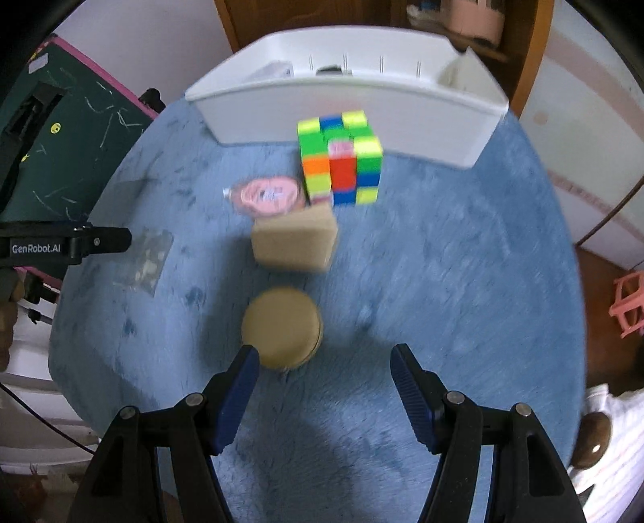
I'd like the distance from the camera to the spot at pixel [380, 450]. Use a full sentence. From the viewpoint of this photo, the spot at pixel [380, 450] is 12.7cm away.
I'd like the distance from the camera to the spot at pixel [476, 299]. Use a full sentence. From the viewpoint of this photo, the spot at pixel [476, 299] is 15.3cm away.
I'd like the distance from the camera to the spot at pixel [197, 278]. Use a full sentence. From the viewpoint of this photo, the spot at pixel [197, 278] is 18.4cm away.
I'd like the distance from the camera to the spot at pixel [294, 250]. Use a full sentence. From the viewpoint of this photo, the spot at pixel [294, 250] is 15.7cm away.
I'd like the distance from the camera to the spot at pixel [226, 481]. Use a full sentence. From the viewpoint of this photo, the spot at pixel [226, 481] is 12.6cm away.
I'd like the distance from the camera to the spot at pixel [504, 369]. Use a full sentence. From the viewpoint of this photo, the spot at pixel [504, 369] is 13.2cm away.
